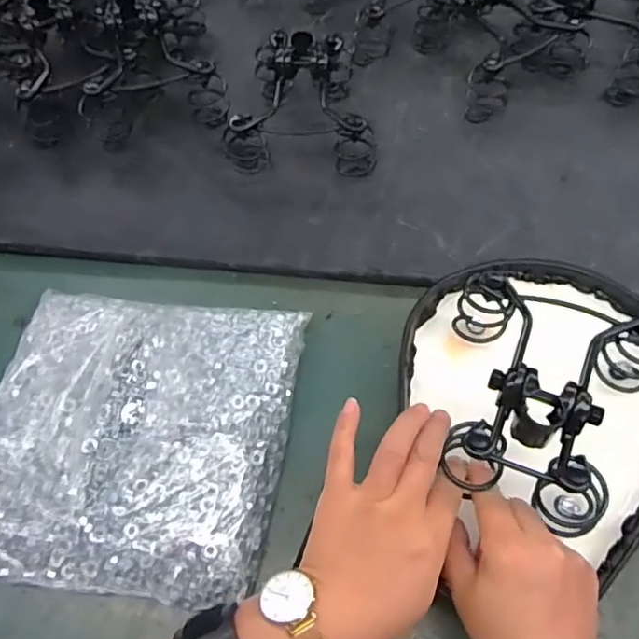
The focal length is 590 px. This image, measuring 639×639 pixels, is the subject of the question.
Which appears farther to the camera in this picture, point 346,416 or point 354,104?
point 354,104

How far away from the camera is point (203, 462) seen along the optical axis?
46.3 cm

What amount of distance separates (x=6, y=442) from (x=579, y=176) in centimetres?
58.1

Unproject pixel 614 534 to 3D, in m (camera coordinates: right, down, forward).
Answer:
(0.198, 0.145, 0.389)

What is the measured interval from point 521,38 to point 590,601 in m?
0.590

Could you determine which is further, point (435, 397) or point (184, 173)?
point (184, 173)

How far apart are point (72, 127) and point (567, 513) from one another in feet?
2.004

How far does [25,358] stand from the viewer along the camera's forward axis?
1.709ft

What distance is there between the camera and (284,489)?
19.03 inches

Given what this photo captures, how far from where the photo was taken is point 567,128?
2.068 ft

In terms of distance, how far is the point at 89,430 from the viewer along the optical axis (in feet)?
1.599

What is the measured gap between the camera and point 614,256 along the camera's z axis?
545mm

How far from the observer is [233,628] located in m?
0.317

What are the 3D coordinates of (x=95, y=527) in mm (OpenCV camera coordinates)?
(-169, 157, 451)

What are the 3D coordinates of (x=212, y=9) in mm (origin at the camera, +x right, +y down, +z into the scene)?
(-135, -391, 764)

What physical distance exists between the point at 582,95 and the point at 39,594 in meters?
0.710

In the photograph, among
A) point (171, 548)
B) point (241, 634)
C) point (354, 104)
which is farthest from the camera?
point (354, 104)

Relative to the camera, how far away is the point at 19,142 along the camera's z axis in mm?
654

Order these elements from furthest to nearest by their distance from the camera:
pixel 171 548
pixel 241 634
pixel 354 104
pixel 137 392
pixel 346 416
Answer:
pixel 354 104 → pixel 137 392 → pixel 171 548 → pixel 346 416 → pixel 241 634

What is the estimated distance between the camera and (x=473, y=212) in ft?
1.926

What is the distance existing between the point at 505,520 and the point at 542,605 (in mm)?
51

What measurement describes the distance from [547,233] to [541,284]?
3.26 inches

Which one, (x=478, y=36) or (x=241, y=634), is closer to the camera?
(x=241, y=634)
